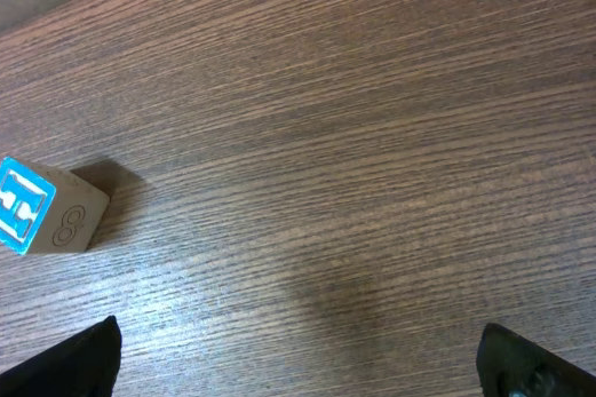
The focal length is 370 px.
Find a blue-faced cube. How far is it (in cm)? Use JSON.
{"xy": [42, 206], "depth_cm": 14.1}
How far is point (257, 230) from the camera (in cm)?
15.5
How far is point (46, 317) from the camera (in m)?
0.170
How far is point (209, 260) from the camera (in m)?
0.157
